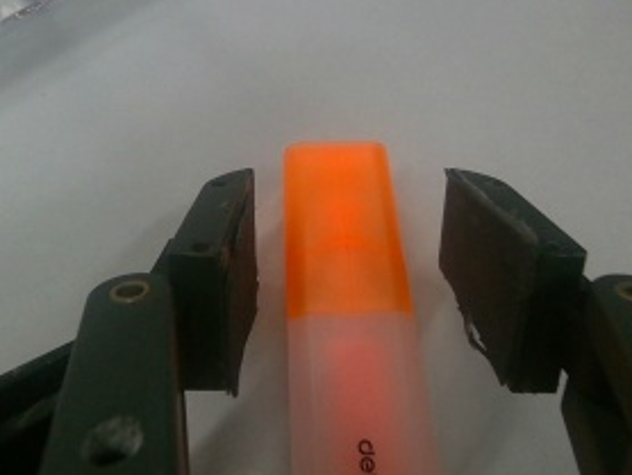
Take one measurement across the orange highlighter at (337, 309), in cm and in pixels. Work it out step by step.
Real size ≈ 2.4 cm
Edge pixels: (286, 311), (411, 307)
Size in the image = √((411 - 286)² + (311 - 307)²) = 125 px
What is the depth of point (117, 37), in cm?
15.1
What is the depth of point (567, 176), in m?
0.129
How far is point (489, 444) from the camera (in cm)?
9.5
